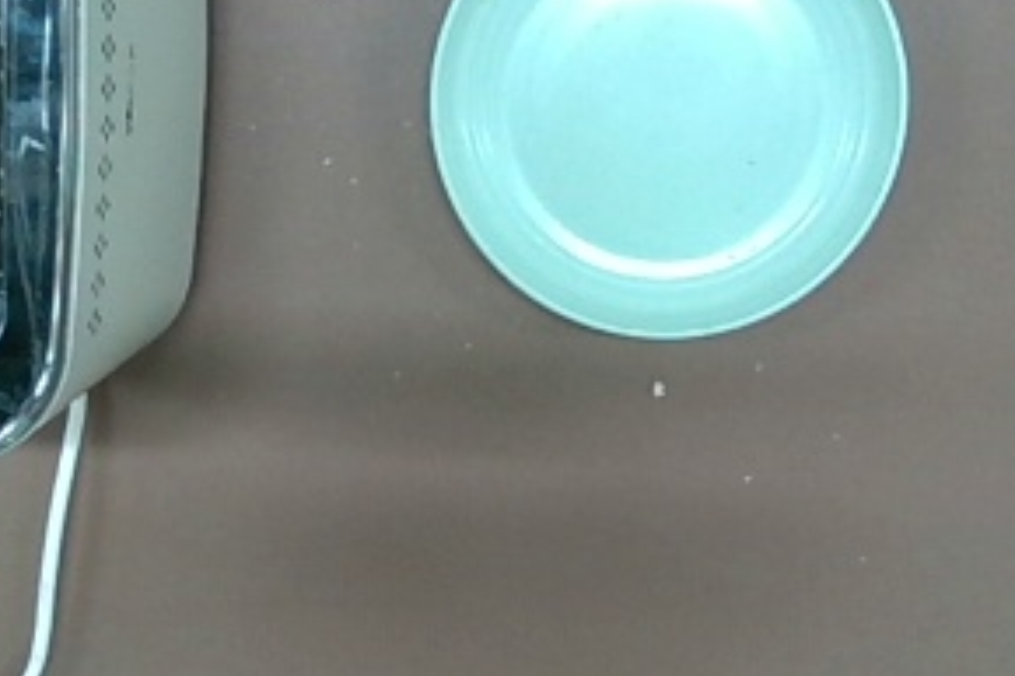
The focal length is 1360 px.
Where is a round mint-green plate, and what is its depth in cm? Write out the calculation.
Position in the image: (666, 75)
Edge pixels: (432, 101), (908, 101)
Size in pixels = 908 - 432 = 476 px
True size ≈ 19.9 cm
Depth = focal length · true size / size in pixels = 1360 · 19.9 / 476 = 56.9 cm
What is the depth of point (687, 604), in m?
0.624
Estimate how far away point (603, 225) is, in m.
0.590
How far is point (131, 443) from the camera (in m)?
0.617
